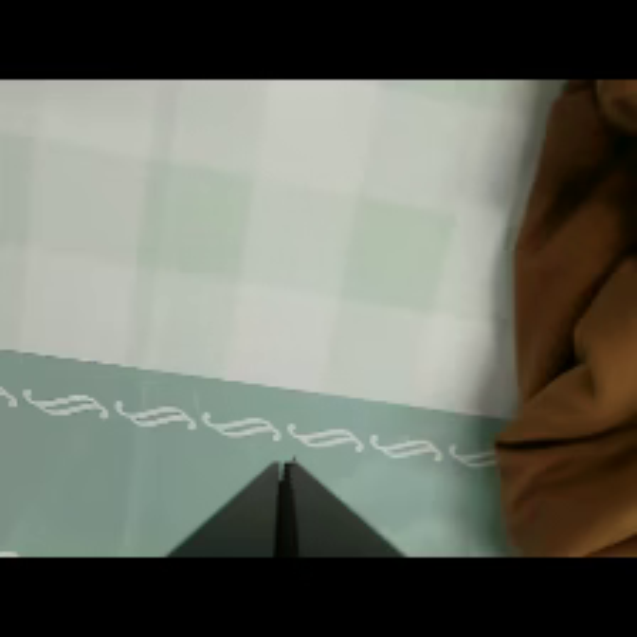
Q: Estimate the distance that separates pixel (308,365) and pixel (319,436). Measure in inches.
A: I get 1.3 inches.
Q: So how far away from us is pixel (226,282) in this picture? Measure in inches.
A: Somewhere near 10.6 inches.
Q: What distance is there between pixel (271,538) and pixel (541,280)? Measure in inches.
A: Just about 6.5 inches.
